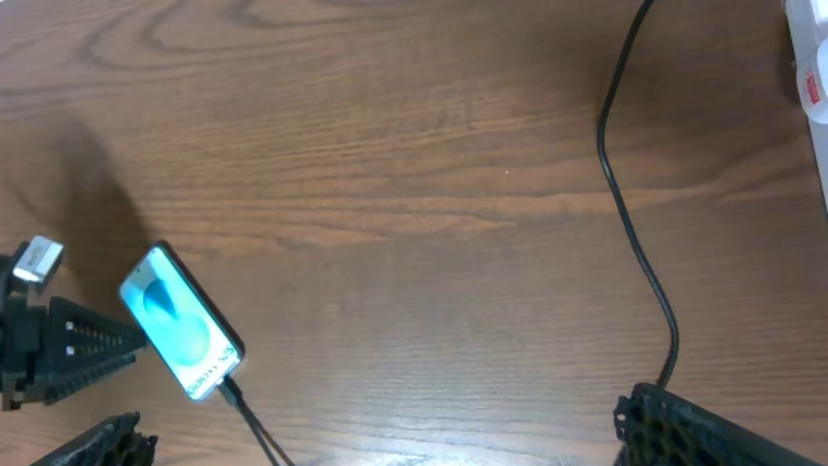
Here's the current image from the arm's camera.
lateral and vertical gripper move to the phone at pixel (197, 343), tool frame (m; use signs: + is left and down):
(+0.16, +0.18)
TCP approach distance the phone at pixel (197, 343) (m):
0.31
